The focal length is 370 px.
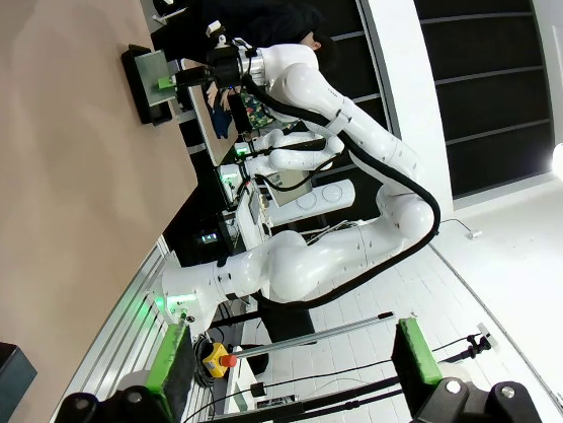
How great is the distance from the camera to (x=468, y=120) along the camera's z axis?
4739mm

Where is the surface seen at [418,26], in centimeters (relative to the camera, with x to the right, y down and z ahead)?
(176.8, -243.5, 415.5)

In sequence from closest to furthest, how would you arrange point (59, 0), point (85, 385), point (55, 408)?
point (55, 408) < point (59, 0) < point (85, 385)

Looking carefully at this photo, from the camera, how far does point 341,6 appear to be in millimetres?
4344

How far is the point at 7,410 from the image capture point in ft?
0.576

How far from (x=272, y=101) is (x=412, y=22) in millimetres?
4407

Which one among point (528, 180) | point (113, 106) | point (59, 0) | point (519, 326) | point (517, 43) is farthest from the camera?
point (528, 180)

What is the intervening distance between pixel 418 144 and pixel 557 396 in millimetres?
3561

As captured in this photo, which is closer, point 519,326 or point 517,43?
point 519,326

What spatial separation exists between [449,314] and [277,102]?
325.0cm

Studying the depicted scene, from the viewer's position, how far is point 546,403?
1.898 m

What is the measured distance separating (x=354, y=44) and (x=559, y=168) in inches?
121.02

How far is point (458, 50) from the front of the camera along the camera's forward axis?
4.402 meters

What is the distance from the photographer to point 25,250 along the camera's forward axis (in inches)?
12.23

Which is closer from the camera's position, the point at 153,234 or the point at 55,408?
the point at 55,408

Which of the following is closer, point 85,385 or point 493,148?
point 85,385

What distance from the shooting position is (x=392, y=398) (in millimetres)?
2637

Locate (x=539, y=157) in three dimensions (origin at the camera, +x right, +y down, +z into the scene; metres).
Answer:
(4.229, -0.932, 4.951)

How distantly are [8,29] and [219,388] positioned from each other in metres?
1.037

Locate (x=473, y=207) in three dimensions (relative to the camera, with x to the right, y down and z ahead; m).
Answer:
(2.871, -0.081, 4.982)

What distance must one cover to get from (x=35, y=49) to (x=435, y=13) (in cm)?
520.4

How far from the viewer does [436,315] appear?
328.5cm

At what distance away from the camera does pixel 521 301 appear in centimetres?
297.8
